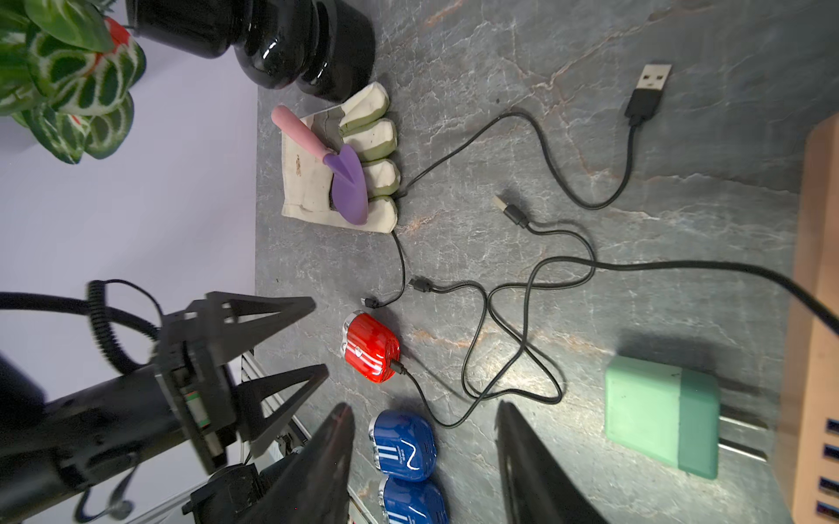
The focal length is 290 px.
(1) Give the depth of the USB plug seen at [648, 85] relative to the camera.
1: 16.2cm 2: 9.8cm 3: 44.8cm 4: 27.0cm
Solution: 1
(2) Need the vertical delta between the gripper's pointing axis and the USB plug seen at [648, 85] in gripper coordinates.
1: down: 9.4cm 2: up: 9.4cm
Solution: 2
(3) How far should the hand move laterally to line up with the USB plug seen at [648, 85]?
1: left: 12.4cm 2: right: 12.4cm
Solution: 2
